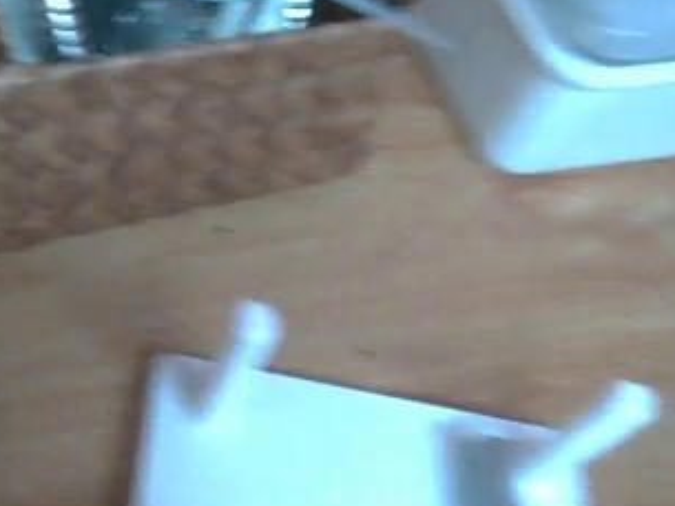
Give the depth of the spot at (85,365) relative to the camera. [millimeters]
297 millimeters
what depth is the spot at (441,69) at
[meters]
0.449 meters
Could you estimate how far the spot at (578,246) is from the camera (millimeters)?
424 millimeters
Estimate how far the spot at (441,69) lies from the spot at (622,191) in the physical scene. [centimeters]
10.9 centimeters
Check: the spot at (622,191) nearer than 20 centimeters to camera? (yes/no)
No
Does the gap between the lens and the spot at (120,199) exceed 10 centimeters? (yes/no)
Yes
